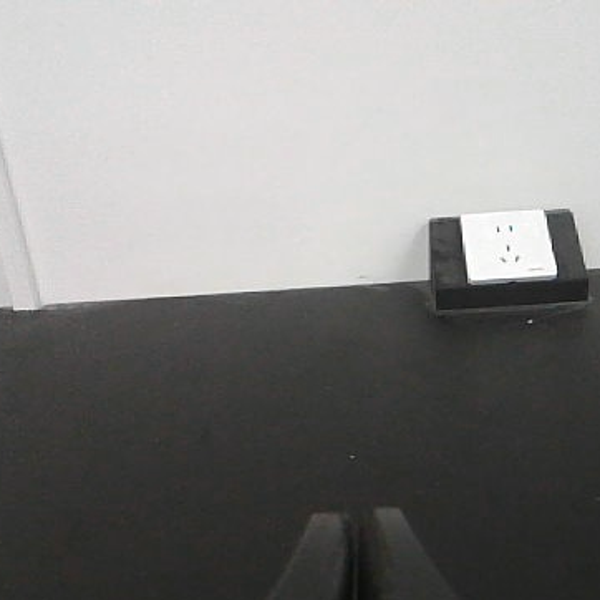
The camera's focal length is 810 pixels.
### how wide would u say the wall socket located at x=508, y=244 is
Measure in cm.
8.4 cm.

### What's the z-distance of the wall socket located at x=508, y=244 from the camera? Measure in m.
0.801 m.

